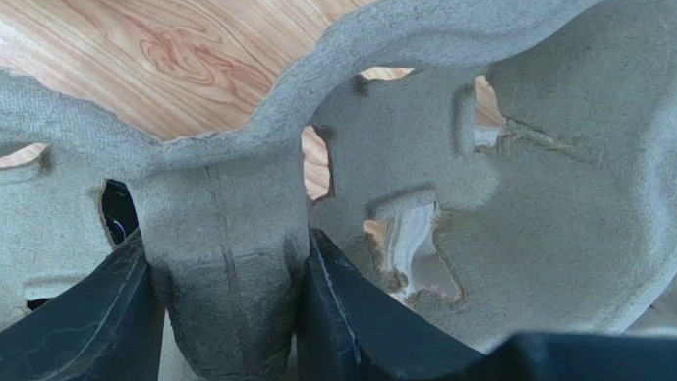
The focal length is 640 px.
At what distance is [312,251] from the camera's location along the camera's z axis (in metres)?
0.123

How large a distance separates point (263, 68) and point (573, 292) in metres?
0.239

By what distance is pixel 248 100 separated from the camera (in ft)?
1.183

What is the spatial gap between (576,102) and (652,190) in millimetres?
24

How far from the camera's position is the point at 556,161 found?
0.162m

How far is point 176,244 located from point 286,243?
0.020m

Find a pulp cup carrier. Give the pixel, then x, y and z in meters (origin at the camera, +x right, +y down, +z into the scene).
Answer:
[550, 111], at (0.049, -0.019, 0.158)

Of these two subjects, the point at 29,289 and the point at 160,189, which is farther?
the point at 29,289

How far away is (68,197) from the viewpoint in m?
0.134

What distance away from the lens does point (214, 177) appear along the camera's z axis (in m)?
0.109

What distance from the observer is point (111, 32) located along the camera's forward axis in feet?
1.099

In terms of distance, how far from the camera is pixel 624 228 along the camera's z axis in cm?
15.6

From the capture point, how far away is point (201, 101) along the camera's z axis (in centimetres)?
35.5

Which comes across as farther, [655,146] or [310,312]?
[655,146]

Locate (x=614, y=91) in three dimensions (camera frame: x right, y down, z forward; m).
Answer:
(0.057, -0.021, 0.145)

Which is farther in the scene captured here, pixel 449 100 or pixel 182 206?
pixel 449 100

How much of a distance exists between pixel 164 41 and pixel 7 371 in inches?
12.04

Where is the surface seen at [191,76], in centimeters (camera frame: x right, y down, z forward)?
(-8.4, -6.5, 35.0)
